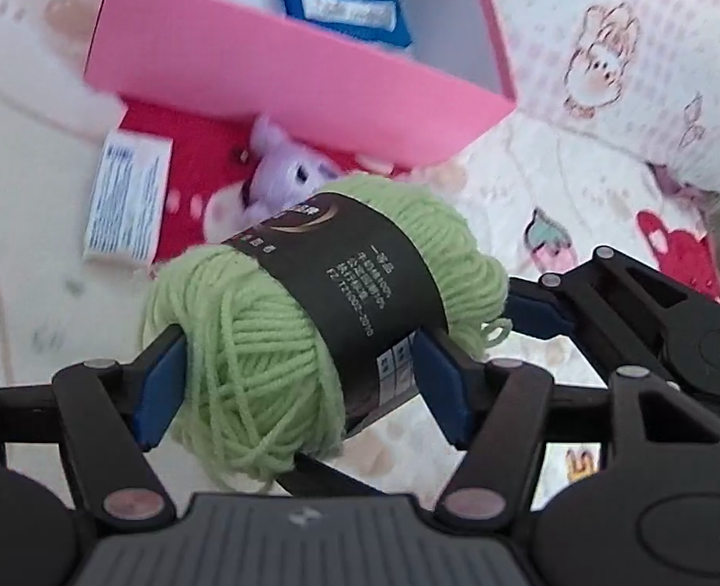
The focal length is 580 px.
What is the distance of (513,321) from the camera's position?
0.670 feet

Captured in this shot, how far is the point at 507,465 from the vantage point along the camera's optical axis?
2.85 inches

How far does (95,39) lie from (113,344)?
17.8 cm

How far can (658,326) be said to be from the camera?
7.01 inches

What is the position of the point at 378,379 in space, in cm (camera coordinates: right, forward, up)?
(0.5, 15.6, -2.3)

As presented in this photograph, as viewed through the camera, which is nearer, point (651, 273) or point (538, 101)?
point (651, 273)

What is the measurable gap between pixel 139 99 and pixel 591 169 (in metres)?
0.484

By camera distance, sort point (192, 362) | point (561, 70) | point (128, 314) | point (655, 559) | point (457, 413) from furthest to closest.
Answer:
point (561, 70) > point (128, 314) > point (192, 362) > point (457, 413) > point (655, 559)

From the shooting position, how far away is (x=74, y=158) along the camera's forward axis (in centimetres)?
31.3

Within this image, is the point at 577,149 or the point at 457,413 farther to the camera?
the point at 577,149

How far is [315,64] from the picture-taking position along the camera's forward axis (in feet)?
1.082

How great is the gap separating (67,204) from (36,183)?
2.4 centimetres

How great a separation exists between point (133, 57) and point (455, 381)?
0.964 ft

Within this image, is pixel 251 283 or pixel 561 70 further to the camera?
pixel 561 70

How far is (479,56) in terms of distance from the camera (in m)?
0.426

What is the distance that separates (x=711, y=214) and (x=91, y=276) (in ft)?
3.669

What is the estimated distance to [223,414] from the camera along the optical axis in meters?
0.140

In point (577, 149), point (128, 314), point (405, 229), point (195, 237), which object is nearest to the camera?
point (405, 229)

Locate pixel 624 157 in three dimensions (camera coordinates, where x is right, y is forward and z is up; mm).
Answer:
(337, 664, 158)

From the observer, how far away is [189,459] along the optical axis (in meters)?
0.290

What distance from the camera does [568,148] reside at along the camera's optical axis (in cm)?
59.8

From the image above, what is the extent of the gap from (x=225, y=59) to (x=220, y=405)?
0.248 m

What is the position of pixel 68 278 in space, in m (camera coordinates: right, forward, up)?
(-0.158, 0.289, 0.004)
